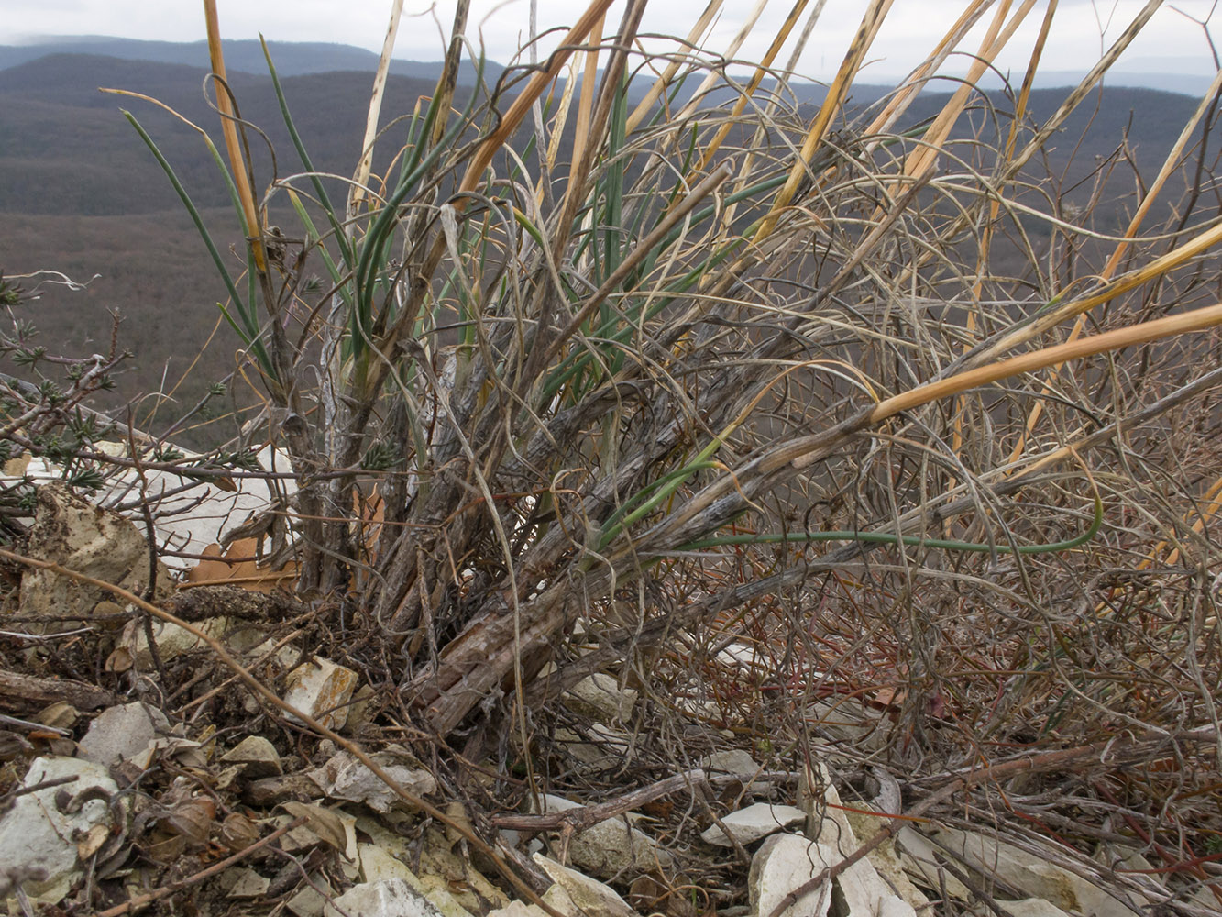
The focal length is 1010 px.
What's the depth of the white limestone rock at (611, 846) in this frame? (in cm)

Maybe 40.6 cm.

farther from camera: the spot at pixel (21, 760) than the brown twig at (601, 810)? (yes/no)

No

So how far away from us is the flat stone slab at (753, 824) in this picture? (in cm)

41.8 cm.

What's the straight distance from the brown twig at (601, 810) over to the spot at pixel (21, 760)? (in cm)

~20.4 cm

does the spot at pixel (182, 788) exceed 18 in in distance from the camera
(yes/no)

No

